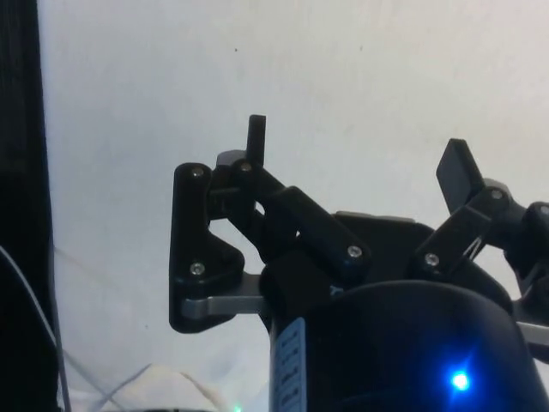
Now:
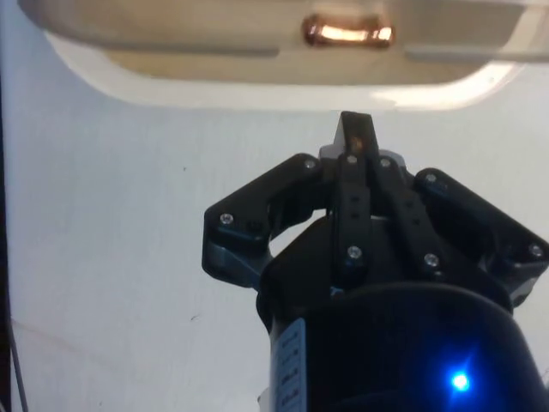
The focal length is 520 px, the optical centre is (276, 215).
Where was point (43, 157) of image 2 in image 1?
[79, 35]
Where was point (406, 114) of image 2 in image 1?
out of view
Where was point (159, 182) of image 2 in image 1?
[206, 68]
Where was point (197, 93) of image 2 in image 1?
out of view
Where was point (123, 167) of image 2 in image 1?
[166, 49]
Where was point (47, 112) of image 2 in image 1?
out of view
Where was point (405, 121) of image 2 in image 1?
out of view
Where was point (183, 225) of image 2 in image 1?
[232, 123]
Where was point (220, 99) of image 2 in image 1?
out of view
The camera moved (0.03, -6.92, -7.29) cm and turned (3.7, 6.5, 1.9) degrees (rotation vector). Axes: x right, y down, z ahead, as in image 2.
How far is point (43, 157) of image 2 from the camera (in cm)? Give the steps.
Match in image 1: (79, 35)
Lens distortion: small
With the camera's turn undone = (79, 35) rotated by (-3.7, -6.5, -1.9) degrees = (7, 71)
Parallax in y = 71 - 157 = -86 px
Pixels from centre = 71 - 215 = -144 px
Depth = (focal length × move down - pixels from centre × move ahead) / parallax = (520 × (-6.92) - (-144) × (-7.29)) / (-86) = (-3598.4 - 1049.76) / (-86) = -4648.16 / (-86) = 54.0 cm
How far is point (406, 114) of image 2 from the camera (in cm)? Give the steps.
Match in image 1: out of view, so can't triangulate
Depth ≈ 55.2 cm
